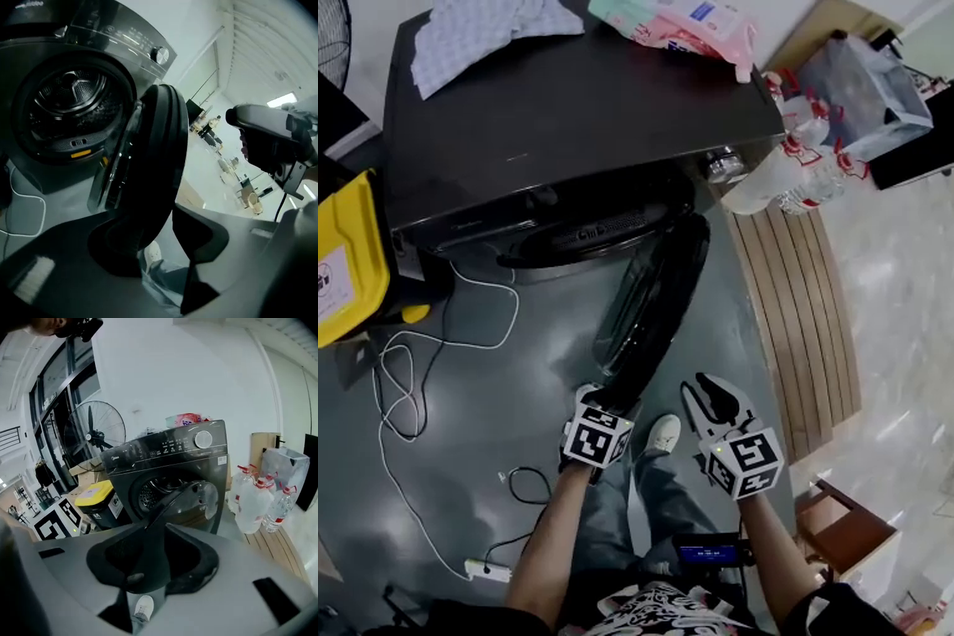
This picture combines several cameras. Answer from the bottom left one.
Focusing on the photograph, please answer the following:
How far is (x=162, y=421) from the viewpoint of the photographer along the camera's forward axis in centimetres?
95.8

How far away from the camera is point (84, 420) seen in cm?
126.2

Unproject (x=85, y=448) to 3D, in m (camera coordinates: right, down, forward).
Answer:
(-1.406, -0.554, 1.494)

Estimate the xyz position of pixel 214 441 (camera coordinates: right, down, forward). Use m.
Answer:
(0.201, -0.128, 0.306)

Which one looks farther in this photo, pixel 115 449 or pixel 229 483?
pixel 229 483

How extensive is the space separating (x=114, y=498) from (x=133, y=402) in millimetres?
1056

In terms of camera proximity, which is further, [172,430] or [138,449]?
[138,449]

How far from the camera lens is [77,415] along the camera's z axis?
122.2cm

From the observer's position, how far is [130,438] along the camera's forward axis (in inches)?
42.52

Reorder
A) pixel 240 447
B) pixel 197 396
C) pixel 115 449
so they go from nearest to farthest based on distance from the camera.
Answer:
pixel 115 449
pixel 197 396
pixel 240 447

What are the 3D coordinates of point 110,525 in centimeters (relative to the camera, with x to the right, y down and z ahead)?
(-45.8, 46.9, 77.7)

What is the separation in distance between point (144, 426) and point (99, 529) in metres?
1.262

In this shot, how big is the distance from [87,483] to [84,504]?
788 millimetres

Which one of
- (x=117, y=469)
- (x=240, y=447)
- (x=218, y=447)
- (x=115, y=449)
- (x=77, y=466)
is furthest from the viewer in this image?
(x=77, y=466)

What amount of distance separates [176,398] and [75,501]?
1.437m

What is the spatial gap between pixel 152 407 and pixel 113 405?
49.4cm

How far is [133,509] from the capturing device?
1.814 feet

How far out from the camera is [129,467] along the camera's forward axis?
413 millimetres

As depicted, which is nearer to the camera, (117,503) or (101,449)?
(117,503)

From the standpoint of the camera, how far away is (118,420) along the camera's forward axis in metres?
0.801

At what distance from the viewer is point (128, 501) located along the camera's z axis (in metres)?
0.526

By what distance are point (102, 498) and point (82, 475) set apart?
1004 millimetres

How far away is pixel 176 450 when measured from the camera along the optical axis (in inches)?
13.39
